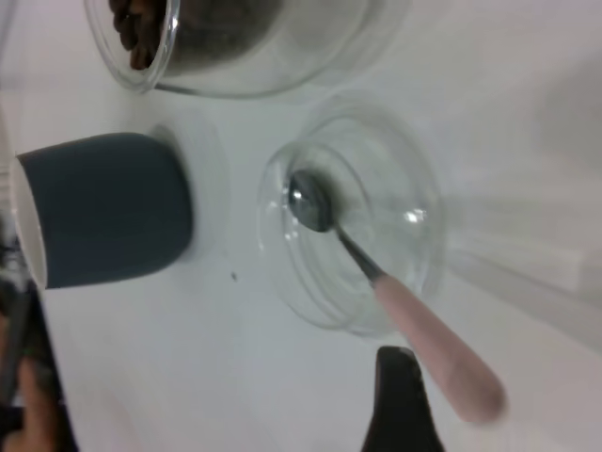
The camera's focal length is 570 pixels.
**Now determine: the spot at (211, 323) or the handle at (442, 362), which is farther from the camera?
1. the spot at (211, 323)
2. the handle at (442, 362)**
1

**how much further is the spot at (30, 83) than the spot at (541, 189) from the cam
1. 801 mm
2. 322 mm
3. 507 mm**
3

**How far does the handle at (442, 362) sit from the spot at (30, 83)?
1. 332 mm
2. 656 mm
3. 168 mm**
2

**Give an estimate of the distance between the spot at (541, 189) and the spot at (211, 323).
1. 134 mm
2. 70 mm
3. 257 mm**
3

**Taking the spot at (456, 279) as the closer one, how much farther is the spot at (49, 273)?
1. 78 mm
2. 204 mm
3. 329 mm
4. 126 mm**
4

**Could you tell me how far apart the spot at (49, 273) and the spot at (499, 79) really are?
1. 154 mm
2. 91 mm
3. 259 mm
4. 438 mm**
3

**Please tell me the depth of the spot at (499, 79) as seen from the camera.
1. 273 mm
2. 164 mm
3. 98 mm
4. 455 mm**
2

